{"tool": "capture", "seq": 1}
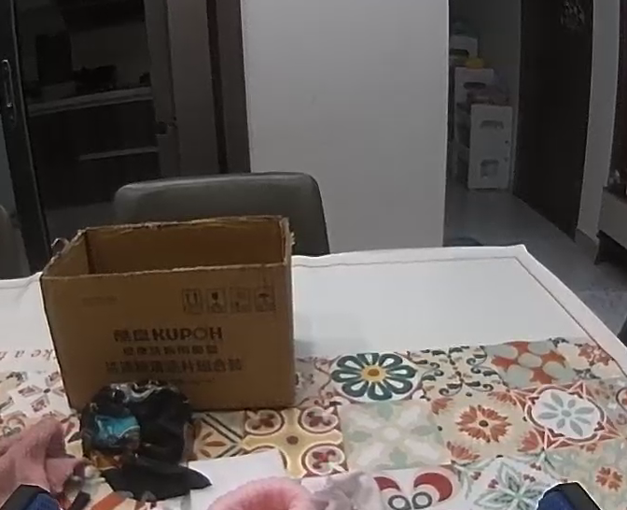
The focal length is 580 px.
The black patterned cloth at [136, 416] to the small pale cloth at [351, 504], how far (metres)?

approximately 0.21 meters

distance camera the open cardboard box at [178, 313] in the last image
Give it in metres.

approximately 0.50 meters

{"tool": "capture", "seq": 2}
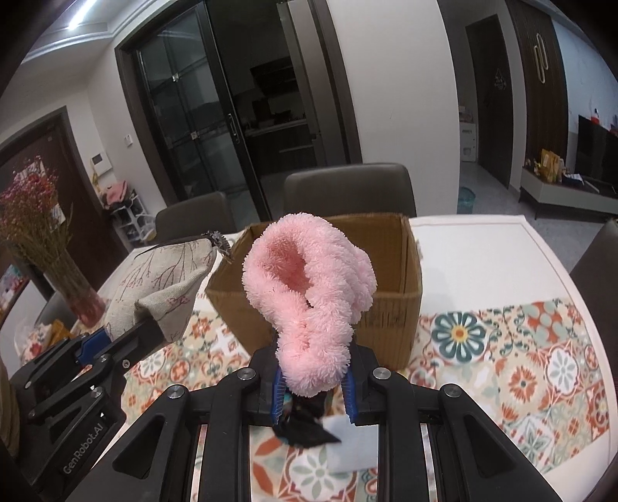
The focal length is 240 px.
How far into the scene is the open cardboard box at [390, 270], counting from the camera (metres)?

approximately 0.35 meters

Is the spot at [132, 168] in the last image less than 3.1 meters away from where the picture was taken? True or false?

true

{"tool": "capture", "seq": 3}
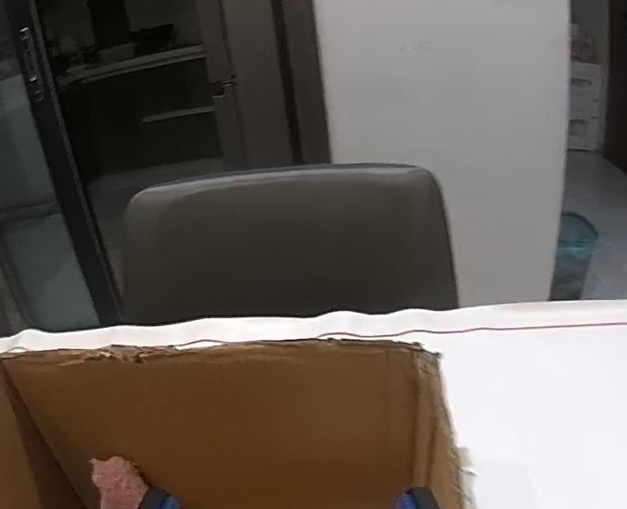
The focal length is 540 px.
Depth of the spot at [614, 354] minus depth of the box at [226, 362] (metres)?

approximately 0.19 meters

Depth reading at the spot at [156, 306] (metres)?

approximately 0.61 meters

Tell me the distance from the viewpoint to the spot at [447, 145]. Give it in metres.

approximately 1.28 meters

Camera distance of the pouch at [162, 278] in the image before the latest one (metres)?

approximately 0.13 meters

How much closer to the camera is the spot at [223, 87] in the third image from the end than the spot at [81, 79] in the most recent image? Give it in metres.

1.49 meters

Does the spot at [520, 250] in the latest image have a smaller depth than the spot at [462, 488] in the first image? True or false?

false

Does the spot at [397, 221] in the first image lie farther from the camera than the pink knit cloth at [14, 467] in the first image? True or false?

true

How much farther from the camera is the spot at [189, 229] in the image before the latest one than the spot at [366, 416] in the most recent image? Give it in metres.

0.50 meters

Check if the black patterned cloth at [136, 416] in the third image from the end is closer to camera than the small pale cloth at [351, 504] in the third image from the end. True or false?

false

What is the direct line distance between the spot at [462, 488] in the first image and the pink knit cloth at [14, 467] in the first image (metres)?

approximately 0.38 meters

